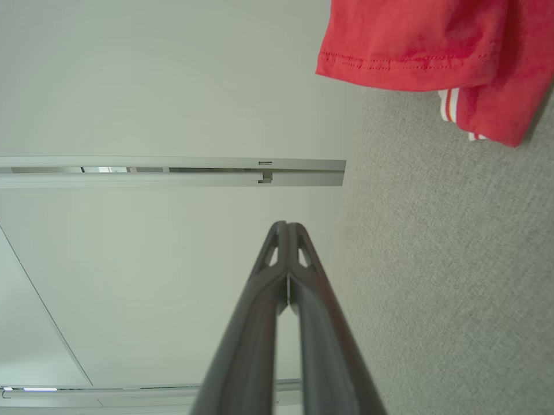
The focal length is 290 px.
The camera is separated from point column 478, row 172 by 16 cm.
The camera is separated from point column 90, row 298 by 66 cm.
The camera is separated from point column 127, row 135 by 49 cm.
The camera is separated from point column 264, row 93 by 50 cm.
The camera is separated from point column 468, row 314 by 17 cm.
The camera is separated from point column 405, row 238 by 24 cm.
